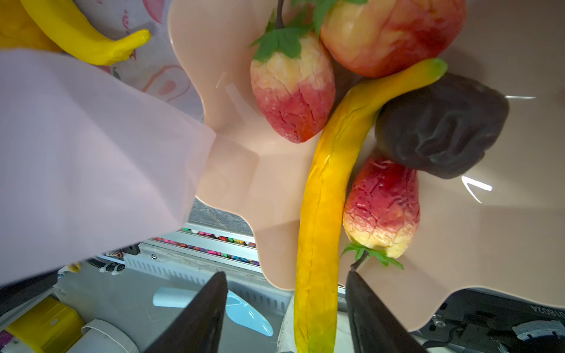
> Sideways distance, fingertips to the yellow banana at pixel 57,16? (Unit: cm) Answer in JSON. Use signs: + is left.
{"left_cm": 19}
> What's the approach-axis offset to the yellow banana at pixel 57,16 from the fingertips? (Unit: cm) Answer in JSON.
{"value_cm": 14}
